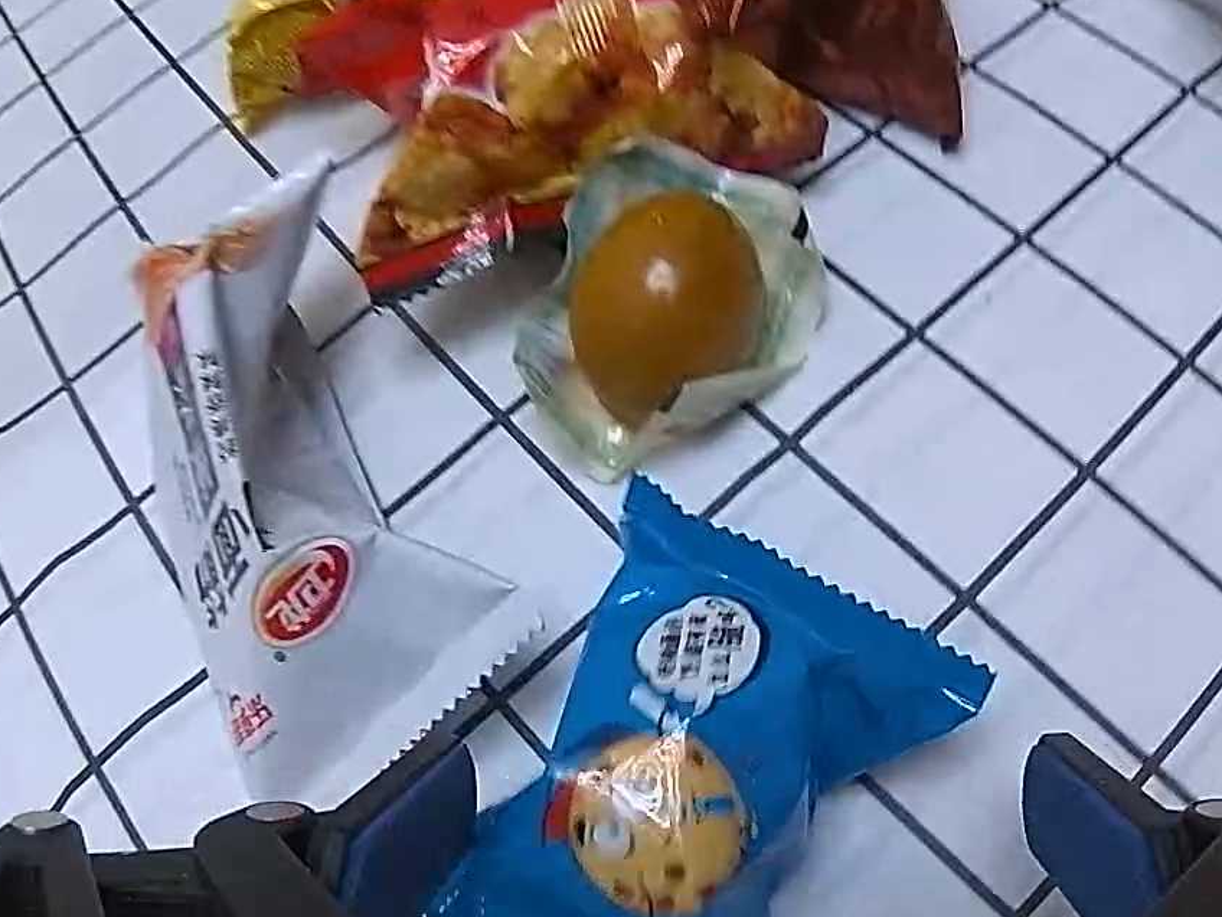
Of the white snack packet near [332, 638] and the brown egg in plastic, the brown egg in plastic is less tall.
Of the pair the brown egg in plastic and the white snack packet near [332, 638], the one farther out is the brown egg in plastic.
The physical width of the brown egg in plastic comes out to 0.041 metres.
